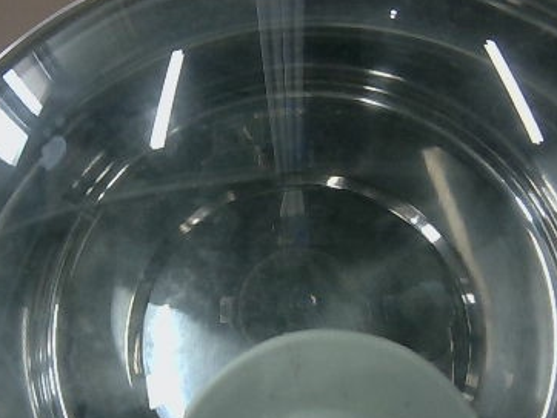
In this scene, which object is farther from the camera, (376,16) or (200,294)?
(200,294)

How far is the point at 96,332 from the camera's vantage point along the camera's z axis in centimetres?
24.9

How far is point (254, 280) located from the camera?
26.7 cm

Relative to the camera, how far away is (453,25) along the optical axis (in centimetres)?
18.6

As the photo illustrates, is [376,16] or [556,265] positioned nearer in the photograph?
[376,16]

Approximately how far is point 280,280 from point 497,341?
0.269ft

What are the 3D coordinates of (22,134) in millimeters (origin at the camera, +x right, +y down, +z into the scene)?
(-69, -20, 193)

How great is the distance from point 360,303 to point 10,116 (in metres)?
0.143

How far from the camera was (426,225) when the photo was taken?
0.258 meters

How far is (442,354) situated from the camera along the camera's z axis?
26.6 cm

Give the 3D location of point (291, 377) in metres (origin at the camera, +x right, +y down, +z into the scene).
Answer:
(0.003, 0.035, 0.147)

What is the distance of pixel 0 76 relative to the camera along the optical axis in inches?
6.98

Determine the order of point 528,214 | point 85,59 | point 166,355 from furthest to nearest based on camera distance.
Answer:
1. point 166,355
2. point 528,214
3. point 85,59

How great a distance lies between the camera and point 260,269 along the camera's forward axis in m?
0.267

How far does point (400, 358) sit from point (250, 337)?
0.125 metres

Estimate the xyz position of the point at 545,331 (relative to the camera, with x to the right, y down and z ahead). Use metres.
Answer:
(0.091, 0.042, 0.243)

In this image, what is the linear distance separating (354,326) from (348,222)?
40 mm

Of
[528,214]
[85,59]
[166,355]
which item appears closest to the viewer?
[85,59]

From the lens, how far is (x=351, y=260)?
10.50 inches

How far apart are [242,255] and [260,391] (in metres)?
0.121

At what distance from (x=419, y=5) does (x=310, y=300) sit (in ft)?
0.404

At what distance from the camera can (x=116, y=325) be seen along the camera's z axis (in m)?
0.253

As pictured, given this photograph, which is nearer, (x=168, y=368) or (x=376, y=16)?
(x=376, y=16)
